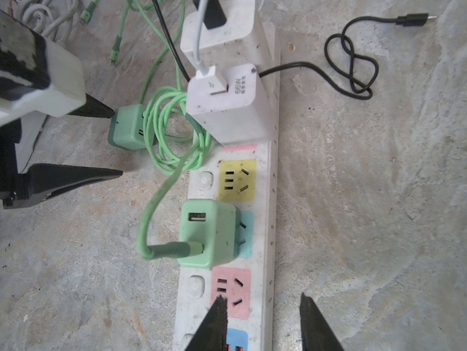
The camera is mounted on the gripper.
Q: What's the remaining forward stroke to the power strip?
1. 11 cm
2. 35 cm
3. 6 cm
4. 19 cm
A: 3. 6 cm
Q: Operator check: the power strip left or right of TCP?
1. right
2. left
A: 2. left
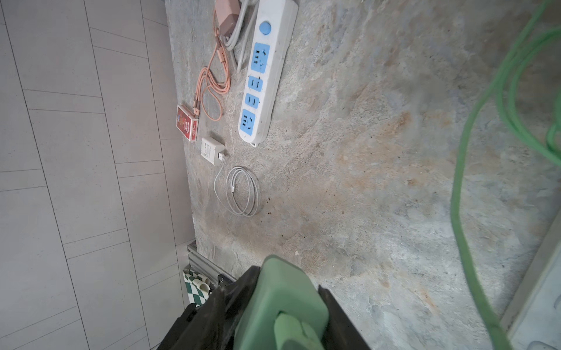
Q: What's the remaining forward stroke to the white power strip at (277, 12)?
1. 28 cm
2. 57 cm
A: 1. 28 cm
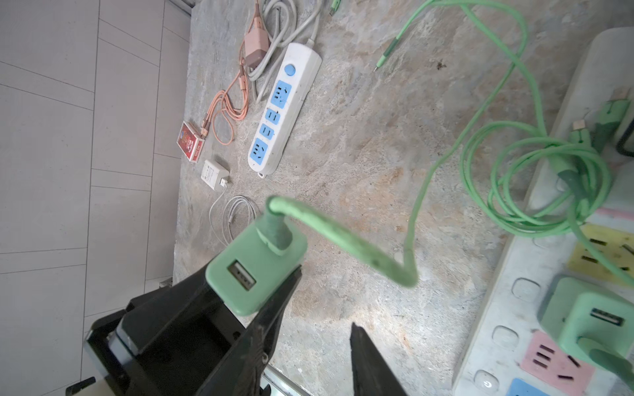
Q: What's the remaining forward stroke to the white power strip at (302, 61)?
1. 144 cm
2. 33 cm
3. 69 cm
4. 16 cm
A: 2. 33 cm
